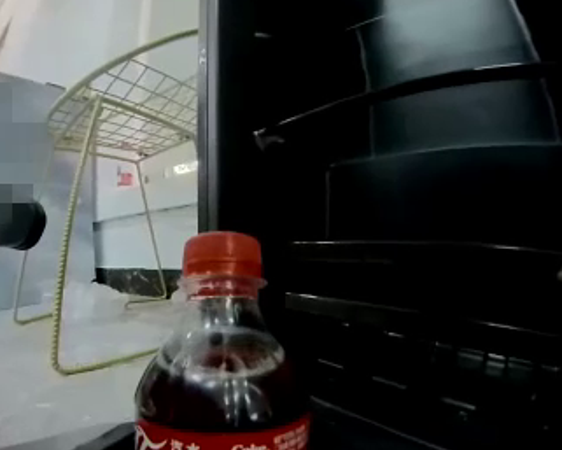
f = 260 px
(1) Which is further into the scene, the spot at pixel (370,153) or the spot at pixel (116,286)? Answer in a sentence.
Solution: The spot at pixel (116,286), it's more distant.
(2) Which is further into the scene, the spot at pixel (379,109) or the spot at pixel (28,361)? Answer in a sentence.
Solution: The spot at pixel (379,109), it's more distant.
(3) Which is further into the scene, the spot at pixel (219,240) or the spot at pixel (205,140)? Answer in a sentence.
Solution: The spot at pixel (205,140), it's more distant.
